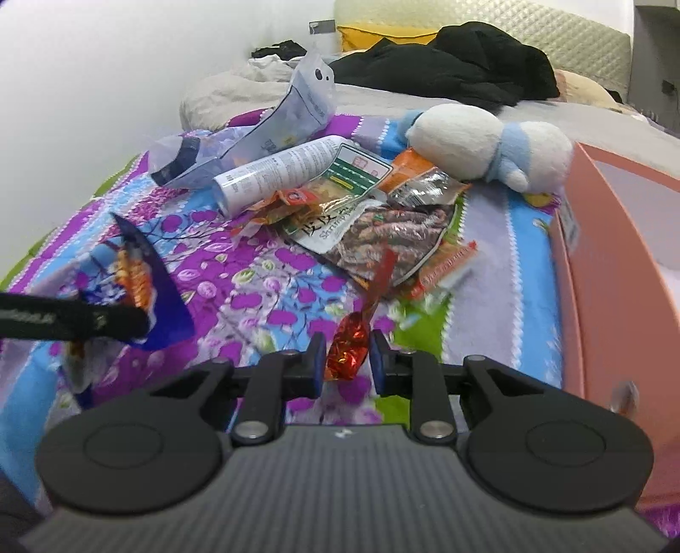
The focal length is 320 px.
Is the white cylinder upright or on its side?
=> On its side
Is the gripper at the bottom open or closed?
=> Slightly open, around a wrapper
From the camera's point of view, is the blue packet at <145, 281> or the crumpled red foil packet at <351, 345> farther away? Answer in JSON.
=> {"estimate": "blue packet"}
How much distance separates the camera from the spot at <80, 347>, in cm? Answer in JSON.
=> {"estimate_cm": 11.9}
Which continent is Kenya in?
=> Kenya is in Africa.
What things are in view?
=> A bed with a colourful floral cover, several snack packets, a white cylinder, a white and blue plush toy, a pink box, dark bedding and black gripper parts.
